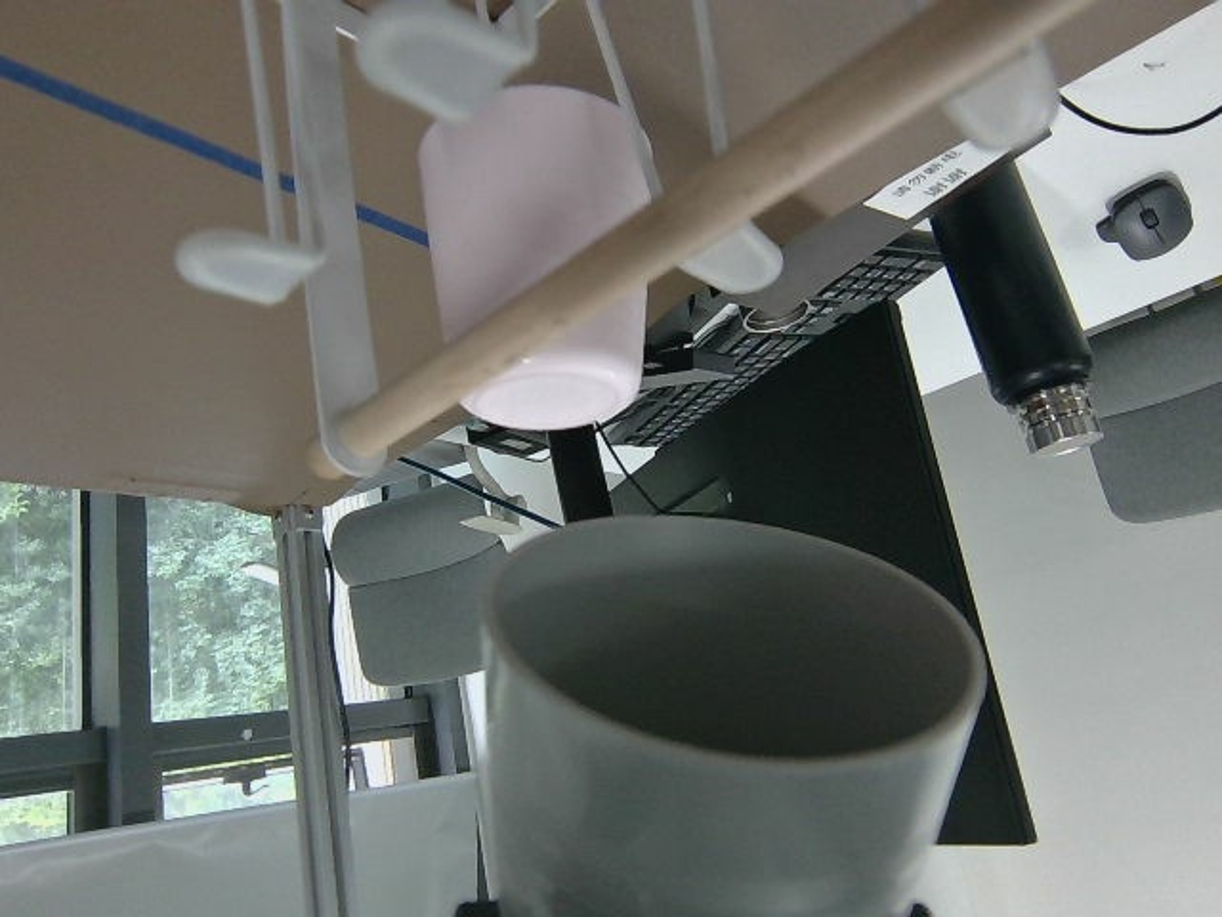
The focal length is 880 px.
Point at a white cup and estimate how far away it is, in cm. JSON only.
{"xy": [732, 705], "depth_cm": 13.4}
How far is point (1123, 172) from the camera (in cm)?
72.8
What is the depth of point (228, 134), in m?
0.360
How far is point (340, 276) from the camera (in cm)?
27.3
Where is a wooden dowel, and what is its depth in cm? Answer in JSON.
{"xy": [961, 39], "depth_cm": 13.9}
